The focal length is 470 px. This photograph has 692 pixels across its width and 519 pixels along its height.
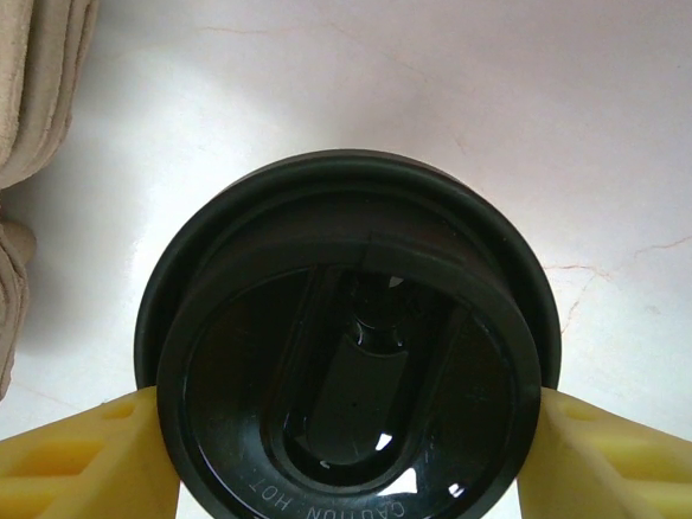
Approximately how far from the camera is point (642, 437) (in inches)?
2.85

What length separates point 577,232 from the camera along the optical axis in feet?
0.693

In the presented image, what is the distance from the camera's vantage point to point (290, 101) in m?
0.192

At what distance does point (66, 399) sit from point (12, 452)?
196mm

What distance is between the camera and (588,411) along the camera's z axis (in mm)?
82

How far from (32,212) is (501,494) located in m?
0.216

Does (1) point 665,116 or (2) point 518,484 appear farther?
(1) point 665,116

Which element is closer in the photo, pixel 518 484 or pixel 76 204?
pixel 518 484

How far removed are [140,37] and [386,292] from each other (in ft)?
0.543

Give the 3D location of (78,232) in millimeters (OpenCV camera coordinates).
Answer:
(-121, -12, 208)

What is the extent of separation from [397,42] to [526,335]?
146 mm

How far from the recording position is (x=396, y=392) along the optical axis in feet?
0.285

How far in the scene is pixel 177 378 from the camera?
8.3 centimetres

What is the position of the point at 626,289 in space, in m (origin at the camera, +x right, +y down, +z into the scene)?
(0.133, 0.014, 0.220)

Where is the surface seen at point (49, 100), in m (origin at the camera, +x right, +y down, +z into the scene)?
(-0.088, -0.047, 0.135)

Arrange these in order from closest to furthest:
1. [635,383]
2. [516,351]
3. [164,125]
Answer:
[516,351]
[164,125]
[635,383]

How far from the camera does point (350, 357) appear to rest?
84 mm

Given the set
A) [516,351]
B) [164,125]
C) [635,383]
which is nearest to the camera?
[516,351]

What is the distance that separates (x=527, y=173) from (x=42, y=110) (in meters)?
0.182

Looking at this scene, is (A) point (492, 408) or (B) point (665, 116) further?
(B) point (665, 116)

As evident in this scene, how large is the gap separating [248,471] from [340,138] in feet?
0.467

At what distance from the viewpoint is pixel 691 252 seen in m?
0.215

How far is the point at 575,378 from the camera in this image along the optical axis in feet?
0.771
